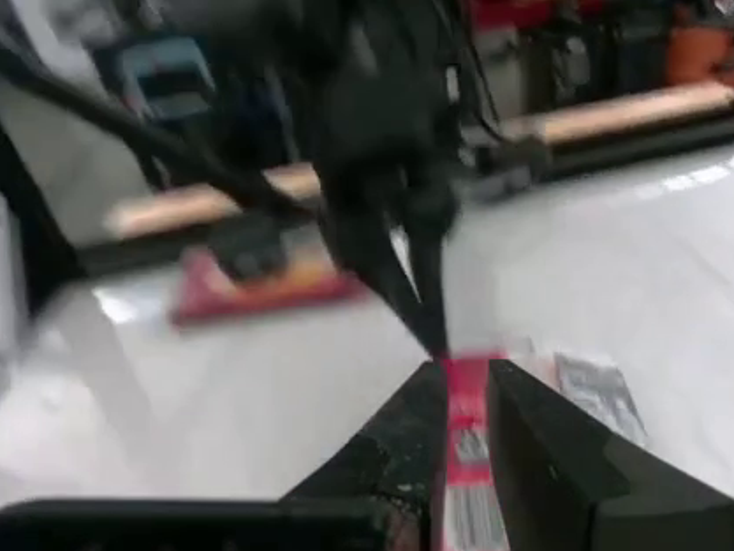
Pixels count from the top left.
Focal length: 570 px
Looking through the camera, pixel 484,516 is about 21.9 cm away.
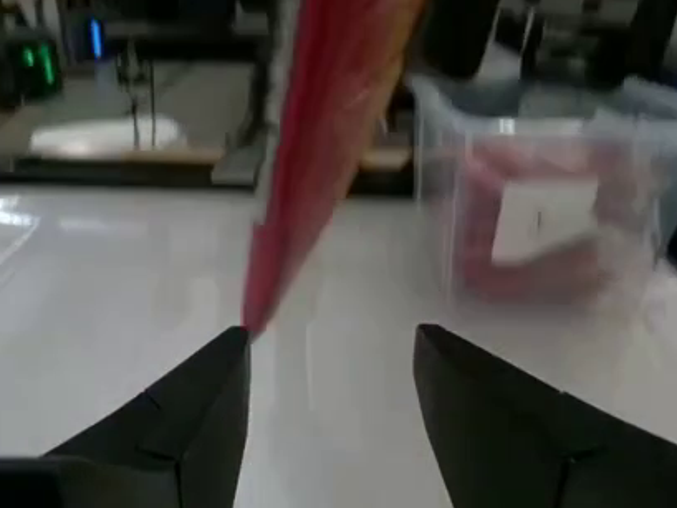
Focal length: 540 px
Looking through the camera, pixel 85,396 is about 31.6 cm away.
